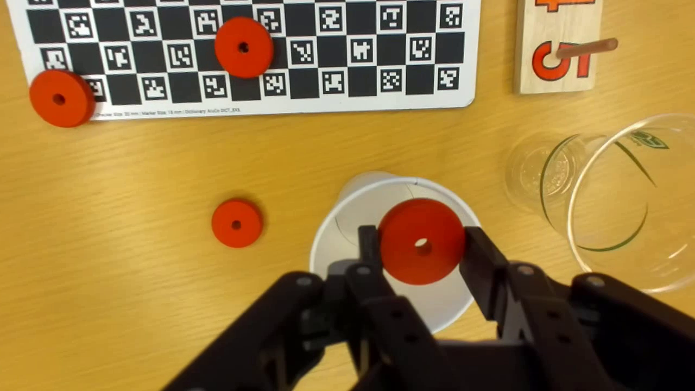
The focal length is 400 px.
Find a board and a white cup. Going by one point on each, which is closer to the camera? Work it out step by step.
Board: pixel (372, 55), depth ≈ 26.9 cm
White cup: pixel (447, 304), depth ≈ 20.7 cm
Depths: 20.7 < 26.9
Closer: white cup
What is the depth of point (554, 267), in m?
0.325
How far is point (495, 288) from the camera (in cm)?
13.3
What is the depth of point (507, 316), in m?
0.117
